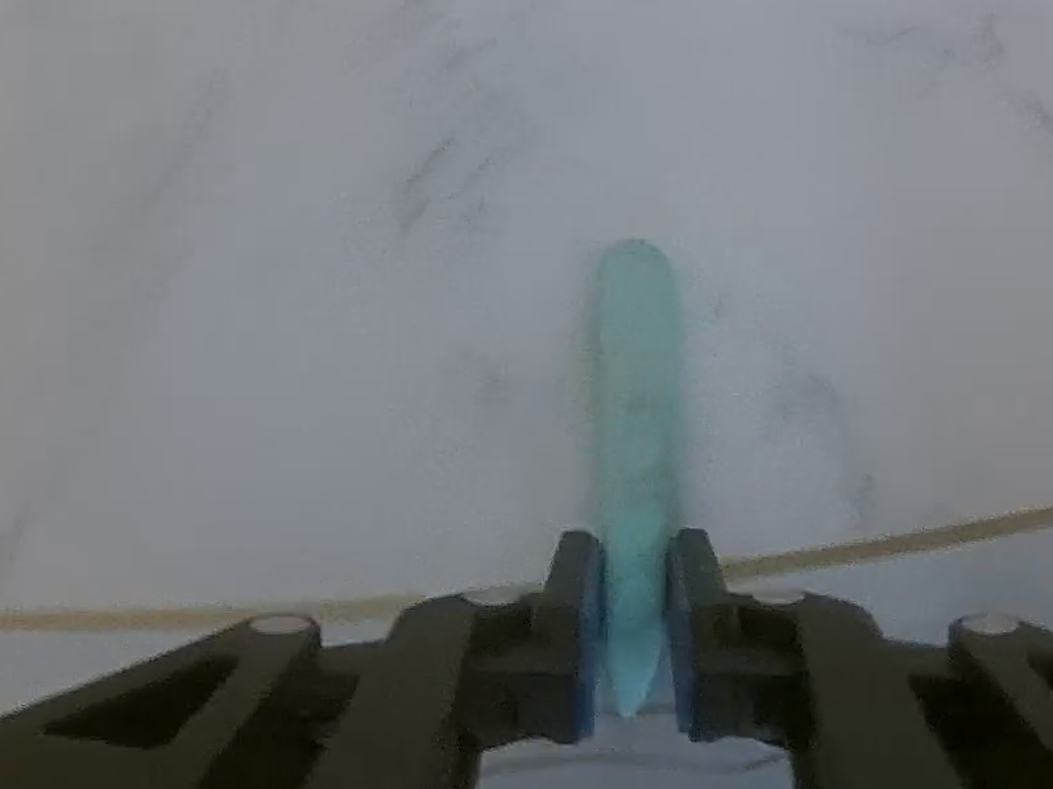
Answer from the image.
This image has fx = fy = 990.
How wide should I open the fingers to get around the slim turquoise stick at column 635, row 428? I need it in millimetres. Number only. 14
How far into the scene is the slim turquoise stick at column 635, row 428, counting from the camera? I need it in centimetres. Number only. 17.6
